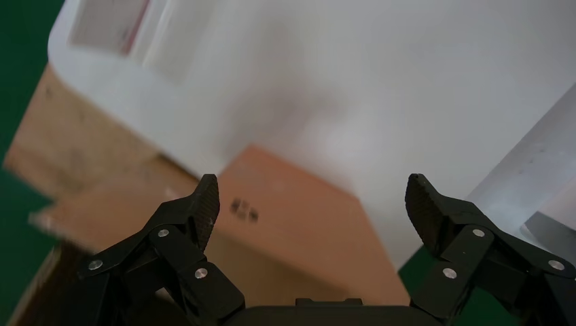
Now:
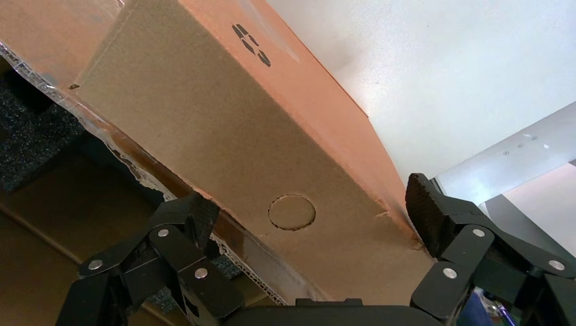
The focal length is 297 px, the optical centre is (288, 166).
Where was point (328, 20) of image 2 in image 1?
[299, 144]
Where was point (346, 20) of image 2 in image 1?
[311, 140]
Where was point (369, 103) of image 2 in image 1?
[354, 190]
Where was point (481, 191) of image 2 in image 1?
[515, 213]
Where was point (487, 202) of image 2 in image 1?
[526, 223]
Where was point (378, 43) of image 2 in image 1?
[342, 147]
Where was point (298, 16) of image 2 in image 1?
[276, 149]
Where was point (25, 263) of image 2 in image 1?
out of view
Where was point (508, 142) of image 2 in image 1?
[517, 162]
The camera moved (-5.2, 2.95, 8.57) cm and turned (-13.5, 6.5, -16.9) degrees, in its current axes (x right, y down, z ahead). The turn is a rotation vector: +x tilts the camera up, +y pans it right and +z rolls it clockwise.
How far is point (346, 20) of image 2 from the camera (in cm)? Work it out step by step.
Match in image 1: (311, 140)
Lens distortion: small
Without the rotation = (311, 140) rotated by (13.5, -6.5, 16.9) degrees = (295, 71)
Disparity in x = 295 − 346 = -51 px
Pixels from centre = 295 − 288 = 7 px
Depth = (focal length × move right − pixels from centre × move ahead) / disparity = (297 × (-5.2) − 7 × 8.57) / (-51) = (-1544.4 − 59.99) / (-51) = -1604.39 / (-51) = 31.5 cm
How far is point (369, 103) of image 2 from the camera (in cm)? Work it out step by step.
Match in image 1: (354, 190)
Lens distortion: small
Without the rotation = (354, 190) rotated by (13.5, -6.5, 16.9) degrees = (320, 134)
Disparity in x = 320 − 369 = -49 px
Pixels from centre = 320 − 288 = 32 px
Depth = (focal length × move right − pixels from centre × move ahead) / disparity = (297 × (-5.2) − 32 × 8.57) / (-49) = (-1544.4 − 274.24) / (-49) = -1818.64 / (-49) = 37.1 cm
